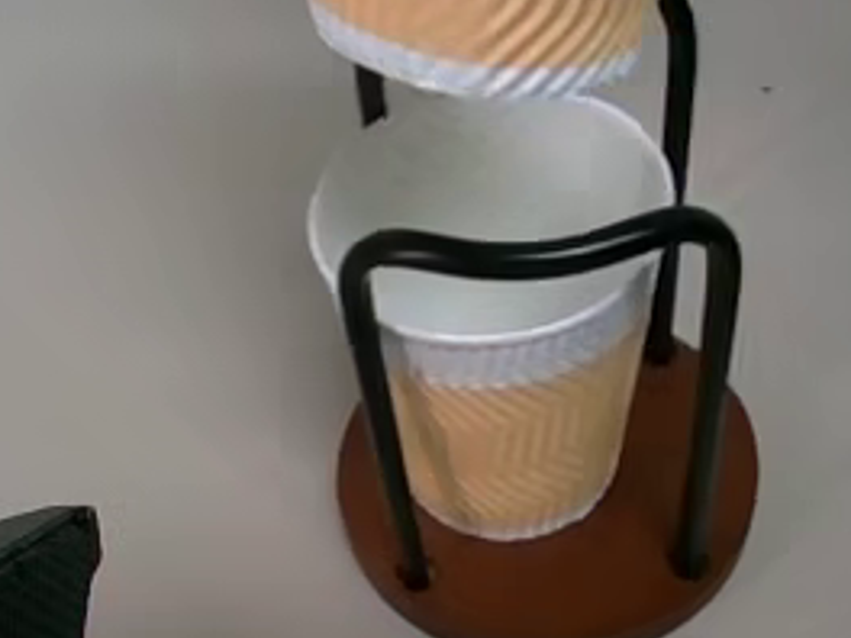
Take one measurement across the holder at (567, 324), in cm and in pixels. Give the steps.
True size ≈ 7.1 cm
Endpoints: (349, 343), (735, 311)
Apparent size = √((735 − 349)² + (343 − 311)²) = 387 px
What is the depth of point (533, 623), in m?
0.287
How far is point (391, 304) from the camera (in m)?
0.233
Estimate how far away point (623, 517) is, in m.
0.300
